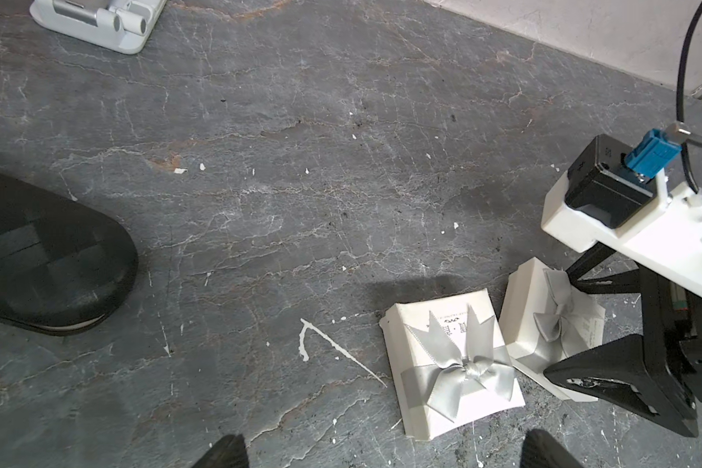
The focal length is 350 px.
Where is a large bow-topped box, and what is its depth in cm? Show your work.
Pixel: (451, 364)
Endpoints: (393, 376), (505, 348)
Apparent size = √((505 - 393)² + (376 - 348)²) = 115 px
Physical size ≈ 7.6 cm
Depth = focal length × physical size / apparent size = 350 × 7.6 / 115 = 23.1 cm
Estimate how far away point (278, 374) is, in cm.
21.5
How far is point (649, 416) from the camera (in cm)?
21.0
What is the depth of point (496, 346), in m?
0.233
